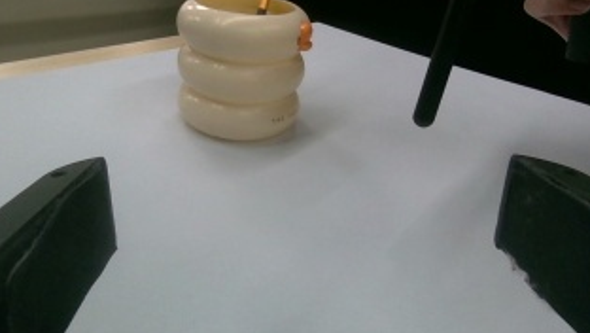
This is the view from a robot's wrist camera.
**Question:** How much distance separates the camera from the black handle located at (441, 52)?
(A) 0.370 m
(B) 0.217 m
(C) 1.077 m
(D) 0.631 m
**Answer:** (B)

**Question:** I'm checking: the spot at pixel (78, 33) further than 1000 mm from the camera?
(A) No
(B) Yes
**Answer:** (B)

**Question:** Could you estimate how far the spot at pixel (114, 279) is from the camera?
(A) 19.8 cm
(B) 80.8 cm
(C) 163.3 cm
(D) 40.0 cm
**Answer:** (A)

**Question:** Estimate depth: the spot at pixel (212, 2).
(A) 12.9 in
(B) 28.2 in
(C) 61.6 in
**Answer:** (A)

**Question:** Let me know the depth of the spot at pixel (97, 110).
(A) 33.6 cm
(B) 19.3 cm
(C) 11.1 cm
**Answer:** (A)

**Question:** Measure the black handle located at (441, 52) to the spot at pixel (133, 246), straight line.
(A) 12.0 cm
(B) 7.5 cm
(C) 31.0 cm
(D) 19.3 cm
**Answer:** (D)

